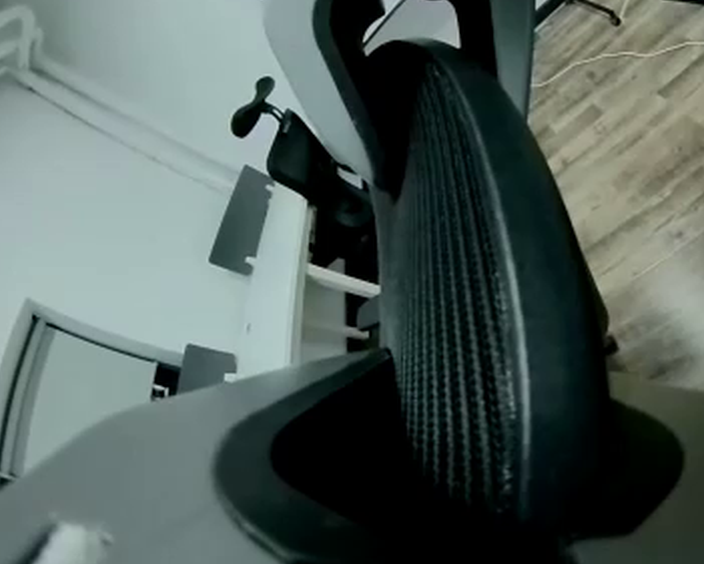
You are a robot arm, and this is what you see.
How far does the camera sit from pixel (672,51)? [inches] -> 22.0 inches
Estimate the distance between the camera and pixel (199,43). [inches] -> 60.5 inches
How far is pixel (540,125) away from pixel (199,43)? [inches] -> 83.5 inches
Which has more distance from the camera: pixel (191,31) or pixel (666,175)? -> Pixel (191,31)
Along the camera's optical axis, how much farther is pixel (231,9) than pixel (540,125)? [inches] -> 7.1 inches
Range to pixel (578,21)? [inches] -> 39.4 inches
